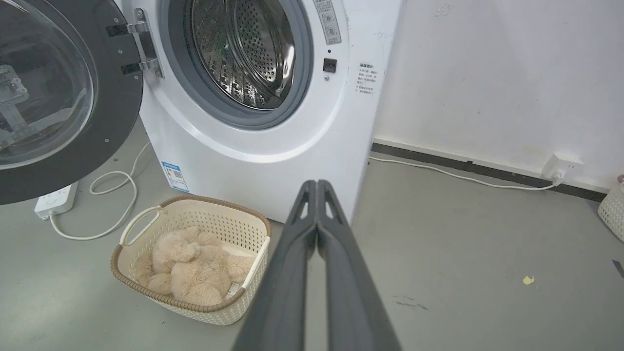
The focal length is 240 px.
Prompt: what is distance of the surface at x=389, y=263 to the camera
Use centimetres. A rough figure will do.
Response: 66 cm

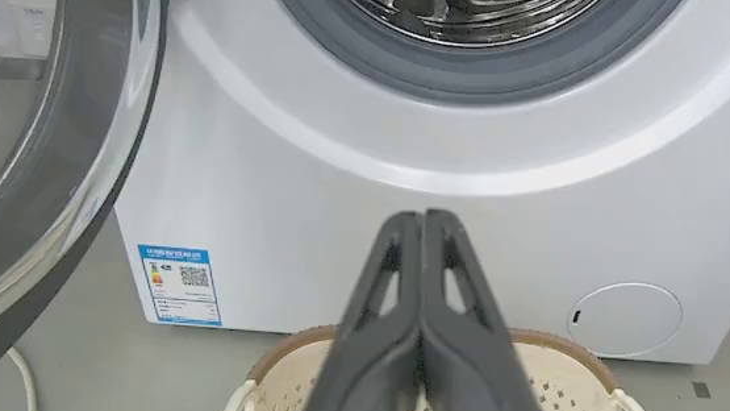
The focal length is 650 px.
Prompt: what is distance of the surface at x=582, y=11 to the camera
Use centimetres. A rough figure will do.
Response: 49 cm

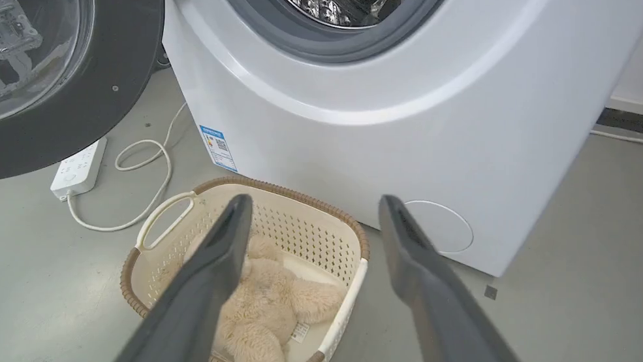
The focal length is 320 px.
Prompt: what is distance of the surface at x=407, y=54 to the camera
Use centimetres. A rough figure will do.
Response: 36 cm

